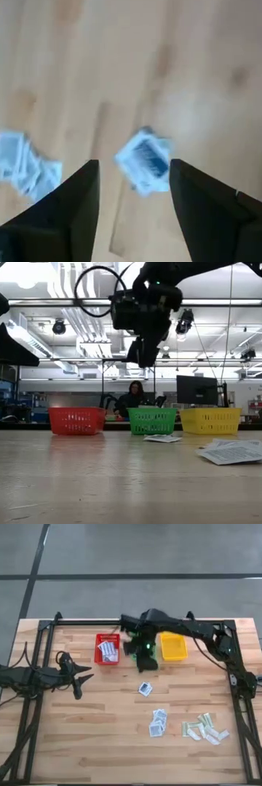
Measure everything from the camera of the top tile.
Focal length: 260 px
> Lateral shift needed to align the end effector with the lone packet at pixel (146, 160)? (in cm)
Something like 1.9 cm right.
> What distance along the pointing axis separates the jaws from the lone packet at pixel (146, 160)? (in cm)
Something like 12.8 cm.
